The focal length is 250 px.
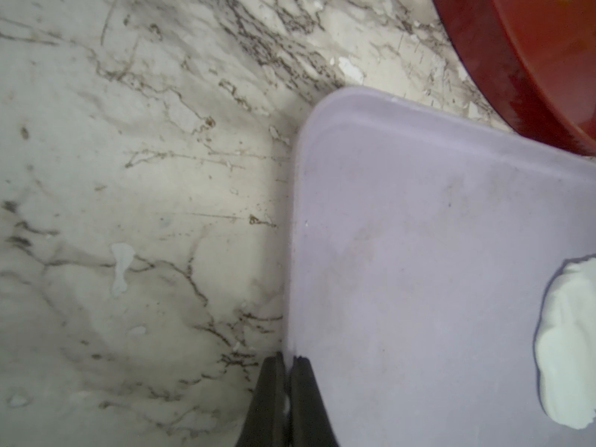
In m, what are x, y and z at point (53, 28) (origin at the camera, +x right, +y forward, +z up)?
(-0.079, 0.077, 0.059)

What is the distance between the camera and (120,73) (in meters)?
0.08

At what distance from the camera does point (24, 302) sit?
0.228 ft

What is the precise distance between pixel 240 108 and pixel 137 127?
3.8cm

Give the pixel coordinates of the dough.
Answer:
(576, 348)

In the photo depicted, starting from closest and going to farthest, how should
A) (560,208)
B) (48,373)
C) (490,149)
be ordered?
(48,373) → (490,149) → (560,208)

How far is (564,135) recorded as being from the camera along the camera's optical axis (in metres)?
0.15

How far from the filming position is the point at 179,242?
87mm

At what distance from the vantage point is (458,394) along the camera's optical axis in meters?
0.13

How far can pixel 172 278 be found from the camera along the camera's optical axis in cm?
8.6

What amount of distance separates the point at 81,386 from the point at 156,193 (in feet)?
0.20

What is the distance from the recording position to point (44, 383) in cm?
7.0

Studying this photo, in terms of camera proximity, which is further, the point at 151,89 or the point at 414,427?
the point at 414,427

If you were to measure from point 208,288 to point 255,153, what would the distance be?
52 millimetres

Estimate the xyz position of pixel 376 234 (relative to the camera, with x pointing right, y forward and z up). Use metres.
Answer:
(0.035, 0.116, -0.005)

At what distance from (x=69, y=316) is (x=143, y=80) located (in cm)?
7.8

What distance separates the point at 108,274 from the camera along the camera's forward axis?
7.8 centimetres

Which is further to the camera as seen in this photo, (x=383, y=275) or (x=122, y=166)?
(x=383, y=275)
